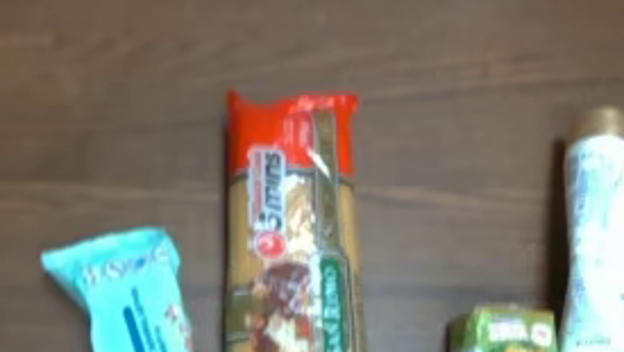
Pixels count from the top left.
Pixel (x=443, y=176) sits 52.7 cm from the camera.
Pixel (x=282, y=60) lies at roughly 55.2 cm from the camera.
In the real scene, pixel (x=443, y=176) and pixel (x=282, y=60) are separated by 14.6 cm, point to point.
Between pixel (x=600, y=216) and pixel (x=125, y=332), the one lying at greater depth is pixel (x=600, y=216).
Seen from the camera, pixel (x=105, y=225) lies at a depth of 47.1 cm.
